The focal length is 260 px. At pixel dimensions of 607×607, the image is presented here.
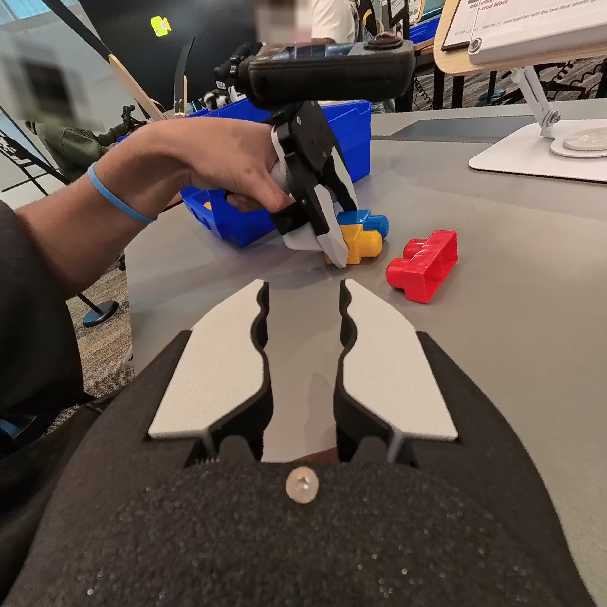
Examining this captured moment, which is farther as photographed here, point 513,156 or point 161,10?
point 161,10

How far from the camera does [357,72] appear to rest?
0.554 ft

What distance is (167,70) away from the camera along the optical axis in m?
2.931

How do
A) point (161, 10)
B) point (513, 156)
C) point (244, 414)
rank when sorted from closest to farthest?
point (244, 414)
point (513, 156)
point (161, 10)

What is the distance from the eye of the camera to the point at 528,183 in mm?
302

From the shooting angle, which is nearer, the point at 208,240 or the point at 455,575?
the point at 455,575

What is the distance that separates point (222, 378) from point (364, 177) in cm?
46.8

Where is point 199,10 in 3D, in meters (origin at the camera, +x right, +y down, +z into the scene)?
(-1.118, -3.135, 2.826)

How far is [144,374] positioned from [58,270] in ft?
0.888

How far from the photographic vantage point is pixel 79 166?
5.474ft

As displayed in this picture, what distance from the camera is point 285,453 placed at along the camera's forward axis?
0.168 metres

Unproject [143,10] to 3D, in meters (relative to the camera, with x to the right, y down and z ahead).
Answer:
(-1.607, -2.935, 2.653)

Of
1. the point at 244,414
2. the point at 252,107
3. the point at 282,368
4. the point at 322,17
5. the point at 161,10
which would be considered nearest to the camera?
the point at 244,414

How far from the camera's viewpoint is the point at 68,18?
0.796 m

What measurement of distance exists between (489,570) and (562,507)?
127 millimetres

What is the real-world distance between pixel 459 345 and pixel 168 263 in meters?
0.421

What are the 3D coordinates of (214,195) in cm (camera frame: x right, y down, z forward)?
(-11.0, -13.1, 32.4)

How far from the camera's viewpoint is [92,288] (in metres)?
2.268

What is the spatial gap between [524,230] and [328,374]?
233mm

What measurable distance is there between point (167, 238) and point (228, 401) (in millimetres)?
529

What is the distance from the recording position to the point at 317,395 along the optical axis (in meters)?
0.190

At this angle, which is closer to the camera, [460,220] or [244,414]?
[244,414]

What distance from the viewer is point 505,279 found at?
0.706 feet
